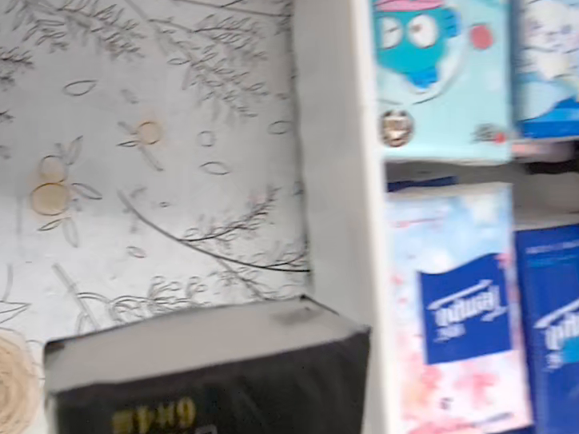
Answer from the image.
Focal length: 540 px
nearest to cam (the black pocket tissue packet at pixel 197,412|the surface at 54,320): black pocket tissue packet at pixel 197,412
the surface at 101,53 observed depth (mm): 186
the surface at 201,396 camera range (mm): 70
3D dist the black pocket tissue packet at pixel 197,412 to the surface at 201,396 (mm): 2
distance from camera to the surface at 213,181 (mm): 208
